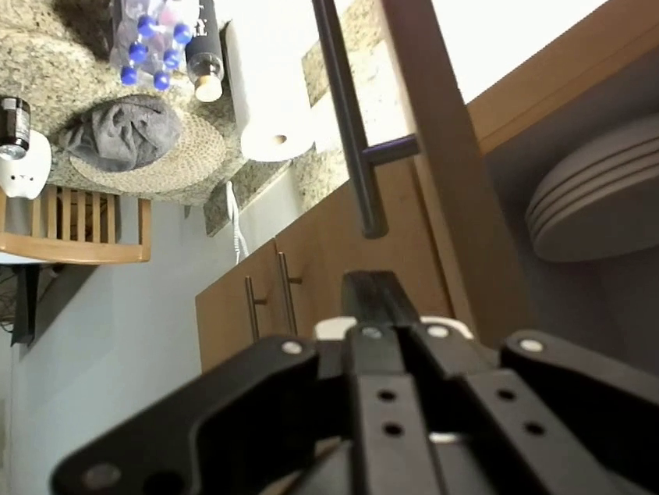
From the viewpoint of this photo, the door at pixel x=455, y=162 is 8 in away.
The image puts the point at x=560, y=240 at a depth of 25 in.
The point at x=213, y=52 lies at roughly 41 in from the camera.
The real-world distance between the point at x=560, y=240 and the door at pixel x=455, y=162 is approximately 19 in.
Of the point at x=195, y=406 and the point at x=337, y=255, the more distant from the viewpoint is the point at x=337, y=255.
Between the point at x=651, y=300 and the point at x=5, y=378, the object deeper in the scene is the point at x=5, y=378.
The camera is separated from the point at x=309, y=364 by 5 in.
